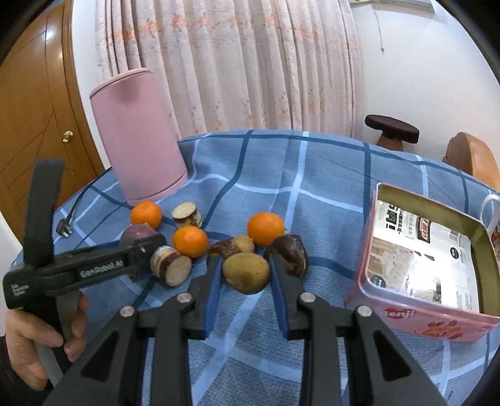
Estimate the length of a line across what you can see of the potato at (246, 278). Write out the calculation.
Physical size ≈ 2.5 cm
Edges: (246, 252), (246, 294)
Apparent size = 294 - 252 = 42 px
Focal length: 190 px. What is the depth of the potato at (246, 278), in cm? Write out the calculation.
Distance from the camera = focal length × physical size / apparent size = 190 × 2.5 / 42 = 11.3 cm
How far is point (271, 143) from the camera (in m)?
0.304
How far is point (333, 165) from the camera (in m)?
0.257
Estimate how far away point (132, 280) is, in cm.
18.0
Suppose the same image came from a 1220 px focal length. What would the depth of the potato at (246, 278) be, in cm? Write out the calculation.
Distance from the camera = focal length × physical size / apparent size = 1220 × 2.5 / 42 = 72.6 cm
